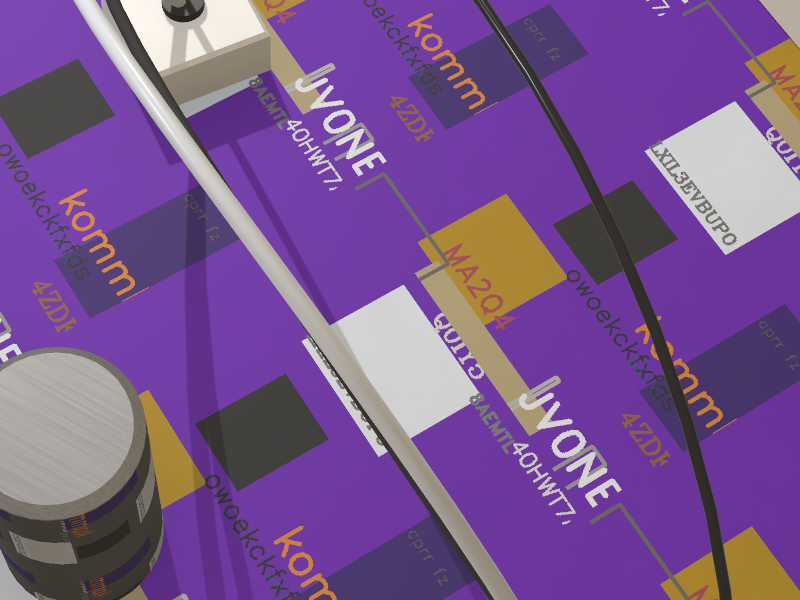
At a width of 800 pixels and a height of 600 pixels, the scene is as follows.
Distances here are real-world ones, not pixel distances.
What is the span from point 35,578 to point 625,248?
0.306 meters

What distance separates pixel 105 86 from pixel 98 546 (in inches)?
10.20

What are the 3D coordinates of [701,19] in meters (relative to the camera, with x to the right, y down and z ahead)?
(0.146, -0.135, 0.897)

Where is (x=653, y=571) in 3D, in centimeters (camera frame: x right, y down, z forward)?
(10.6, 11.3, 77.7)

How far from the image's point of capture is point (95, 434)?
65.9 cm

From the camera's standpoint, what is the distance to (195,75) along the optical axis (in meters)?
0.842

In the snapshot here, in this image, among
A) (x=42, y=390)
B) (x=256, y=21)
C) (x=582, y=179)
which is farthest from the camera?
(x=256, y=21)

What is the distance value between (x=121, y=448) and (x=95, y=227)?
19.6 cm

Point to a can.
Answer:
(75, 477)

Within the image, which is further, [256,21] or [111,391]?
[256,21]

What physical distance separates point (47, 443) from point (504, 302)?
24.6cm

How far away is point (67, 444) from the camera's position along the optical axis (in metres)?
0.657

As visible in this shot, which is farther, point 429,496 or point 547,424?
point 547,424

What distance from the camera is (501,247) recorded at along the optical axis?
2.748 ft

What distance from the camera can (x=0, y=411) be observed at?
0.660m

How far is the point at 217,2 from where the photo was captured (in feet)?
2.776

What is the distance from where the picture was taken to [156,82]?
2.050ft

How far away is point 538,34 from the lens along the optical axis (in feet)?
2.913
